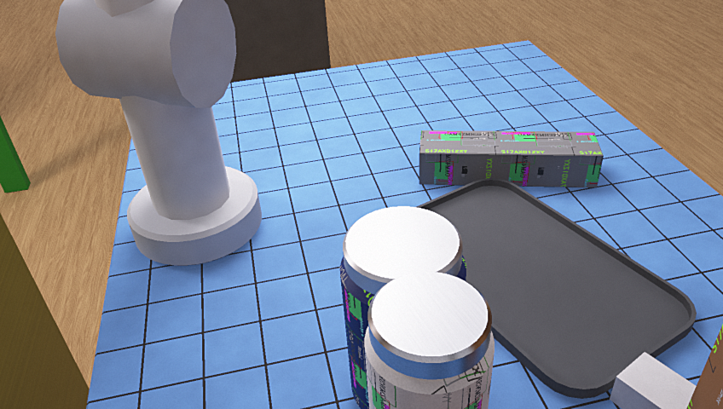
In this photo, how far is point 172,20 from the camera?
42.3 cm

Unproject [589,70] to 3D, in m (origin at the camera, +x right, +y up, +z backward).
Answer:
(0.979, 0.576, -2.614)

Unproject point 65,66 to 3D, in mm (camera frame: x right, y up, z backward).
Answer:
(-225, 105, -462)

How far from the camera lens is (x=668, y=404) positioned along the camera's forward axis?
0.376 metres

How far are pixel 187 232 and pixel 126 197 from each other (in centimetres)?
15.0

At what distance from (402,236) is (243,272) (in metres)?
0.225

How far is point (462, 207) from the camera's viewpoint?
586mm

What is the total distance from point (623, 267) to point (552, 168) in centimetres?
13.0

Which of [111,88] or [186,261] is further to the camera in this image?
[186,261]

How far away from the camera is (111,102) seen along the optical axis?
2.611 meters

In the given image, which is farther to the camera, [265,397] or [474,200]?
[474,200]

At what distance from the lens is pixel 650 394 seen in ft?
1.257

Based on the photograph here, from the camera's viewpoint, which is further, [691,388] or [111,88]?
[111,88]

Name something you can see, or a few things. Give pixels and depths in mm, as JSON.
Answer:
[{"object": "box", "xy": [510, 158], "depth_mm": 595}, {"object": "jar", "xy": [429, 344], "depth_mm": 265}, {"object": "tray", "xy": [560, 289], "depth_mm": 490}]

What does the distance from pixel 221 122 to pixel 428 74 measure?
29.0cm

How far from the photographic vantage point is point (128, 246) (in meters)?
0.570

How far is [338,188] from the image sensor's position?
62.8 centimetres

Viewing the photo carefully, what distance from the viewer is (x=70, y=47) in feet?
1.482
